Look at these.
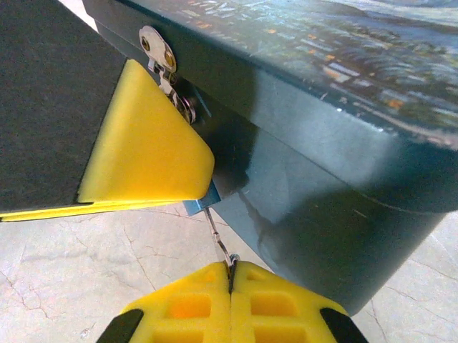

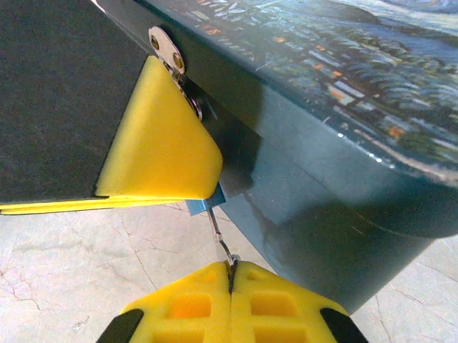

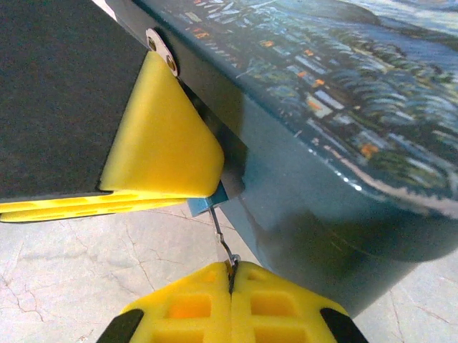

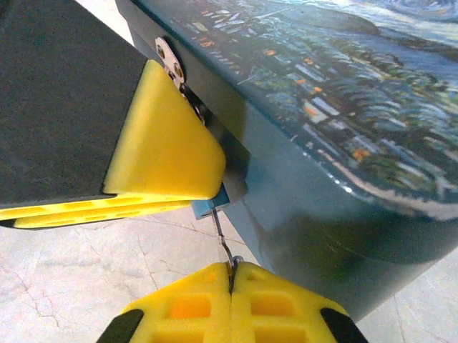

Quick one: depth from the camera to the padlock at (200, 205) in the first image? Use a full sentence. The distance between the lens and the padlock at (200, 205) in the first image is 95 millimetres.
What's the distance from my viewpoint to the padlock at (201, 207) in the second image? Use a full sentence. The z-distance from the camera to the padlock at (201, 207) in the second image is 102 millimetres.
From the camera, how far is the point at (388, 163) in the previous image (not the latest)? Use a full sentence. The point at (388, 163) in the previous image (not the latest) appears at a camera distance of 45 millimetres.
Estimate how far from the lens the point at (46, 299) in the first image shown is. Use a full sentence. Relative to the camera, the point at (46, 299) in the first image shown sits at a depth of 198 millimetres.
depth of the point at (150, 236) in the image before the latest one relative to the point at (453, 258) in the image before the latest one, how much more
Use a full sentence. The depth of the point at (150, 236) in the image before the latest one exceeds that of the point at (453, 258) in the image before the latest one by 60 millimetres.
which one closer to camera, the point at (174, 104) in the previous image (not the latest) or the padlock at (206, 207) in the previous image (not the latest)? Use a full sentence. When the point at (174, 104) in the previous image (not the latest) and the padlock at (206, 207) in the previous image (not the latest) are compared by distance to the camera, the closer is the point at (174, 104) in the previous image (not the latest).
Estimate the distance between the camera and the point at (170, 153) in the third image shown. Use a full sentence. The point at (170, 153) in the third image shown has a depth from the camera of 70 millimetres.
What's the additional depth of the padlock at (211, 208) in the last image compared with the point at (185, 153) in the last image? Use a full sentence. The depth gap between the point at (185, 153) in the last image and the farther padlock at (211, 208) in the last image is 21 millimetres.
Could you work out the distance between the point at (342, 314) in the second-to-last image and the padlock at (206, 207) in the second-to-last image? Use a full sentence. A string stretched from the point at (342, 314) in the second-to-last image to the padlock at (206, 207) in the second-to-last image would measure 53 millimetres.
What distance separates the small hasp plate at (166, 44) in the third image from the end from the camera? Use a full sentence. Relative to the camera, the small hasp plate at (166, 44) in the third image from the end sits at a depth of 89 millimetres.
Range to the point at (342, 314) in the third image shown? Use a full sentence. From where the picture was taken, the point at (342, 314) in the third image shown is about 61 millimetres away.
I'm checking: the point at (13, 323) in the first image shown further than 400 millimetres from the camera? no
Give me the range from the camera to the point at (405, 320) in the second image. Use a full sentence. The estimated depth of the point at (405, 320) in the second image from the camera is 123 millimetres.
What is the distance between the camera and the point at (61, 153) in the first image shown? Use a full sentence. Looking through the camera, the point at (61, 153) in the first image shown is about 54 millimetres away.
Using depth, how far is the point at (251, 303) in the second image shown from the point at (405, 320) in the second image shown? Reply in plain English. Straight-line distance, the point at (251, 303) in the second image shown to the point at (405, 320) in the second image shown: 96 millimetres.
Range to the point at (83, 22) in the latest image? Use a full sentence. Looking through the camera, the point at (83, 22) in the latest image is about 65 millimetres away.
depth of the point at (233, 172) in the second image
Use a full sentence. As far as I can tell, the point at (233, 172) in the second image is 112 millimetres from the camera.
